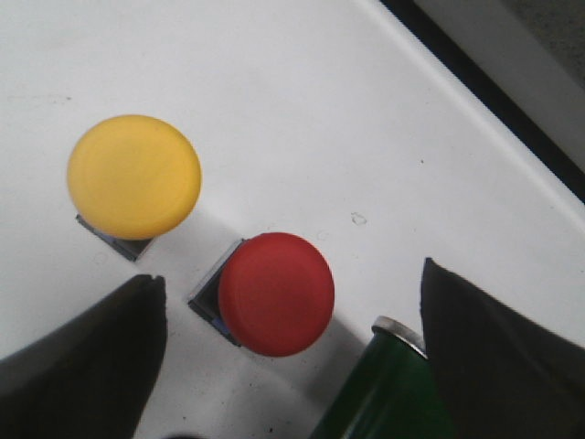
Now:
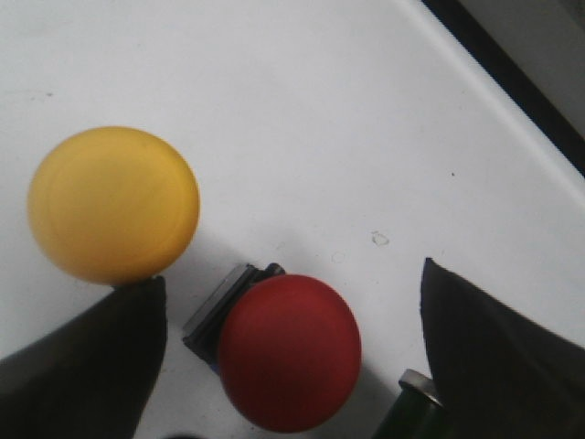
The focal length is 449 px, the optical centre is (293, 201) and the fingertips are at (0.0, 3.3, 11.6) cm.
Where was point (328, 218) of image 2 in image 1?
[313, 201]
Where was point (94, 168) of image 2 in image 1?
[118, 147]
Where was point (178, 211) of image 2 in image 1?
[184, 182]
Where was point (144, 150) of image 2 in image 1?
[157, 132]
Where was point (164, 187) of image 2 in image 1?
[173, 162]
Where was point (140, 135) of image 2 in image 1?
[153, 121]
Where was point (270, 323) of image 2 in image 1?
[259, 268]
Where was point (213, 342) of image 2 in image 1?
[214, 298]
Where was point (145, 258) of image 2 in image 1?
[157, 219]
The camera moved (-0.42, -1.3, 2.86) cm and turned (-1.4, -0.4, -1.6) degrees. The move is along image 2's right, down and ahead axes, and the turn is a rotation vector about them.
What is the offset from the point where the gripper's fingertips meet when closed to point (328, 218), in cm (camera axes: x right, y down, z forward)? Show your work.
In image 1: (313, 201)
Lens distortion: small
Without the rotation = (313, 201) rotated by (1.4, 0.4, 1.6) degrees = (316, 191)
Disparity in y = 191 - 218 = -27 px
Pixels from centre = 191 - 201 = -10 px
Depth = (focal length × move down - pixels from centre × move ahead) / disparity = (449 × (-1.3) - (-10) × 2.86) / (-27) = (-583.7 - (-28.6)) / (-27) = -555.1 / (-27) = 20.6 cm
Right of the camera = (x - centre x) × depth / focal length = (328 - 293) × 20.6 / 449 = 1.6 cm
Down from the camera = (y - centre y) × depth / focal length = (218 - 201) × 20.6 / 449 = 0.8 cm
Offset = (right, down, depth) - fingertips = (1.6, 0.8, 20.6) - (0.0, 3.3, 11.6) = (1.6, -2.5, 9.0) cm
Between the fingers? no
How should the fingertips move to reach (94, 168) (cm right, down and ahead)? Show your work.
In image 1: (118, 147)
Lens distortion: small
Without the rotation = (118, 147) rotated by (1.4, 0.4, 1.6) degrees = (123, 131)
Disparity in y = 131 - 168 = -37 px
Pixels from centre = 131 - 201 = -70 px
Depth = (focal length × move down - pixels from centre × move ahead) / disparity = (449 × (-1.3) - (-70) × 2.86) / (-37) = (-583.7 - (-200.2)) / (-37) = -383.5 / (-37) = 10.4 cm
Right of the camera = (x - centre x) × depth / focal length = (94 - 293) × 10.4 / 449 = -4.6 cm
Down from the camera = (y - centre y) × depth / focal length = (168 - 201) × 10.4 / 449 = -0.8 cm
Offset = (right, down, depth) - fingertips = (-4.6, -0.8, 10.4) - (0.0, 3.3, 11.6) = (-4.6, -4.1, -1.2) cm
Between the fingers? no
